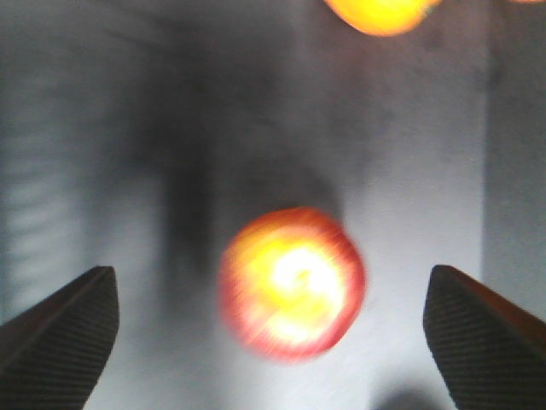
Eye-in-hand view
depth at the apple near column 293, row 275 - 6.8 inches
left/right shift for the apple near column 293, row 275 - right: 0.3 inches
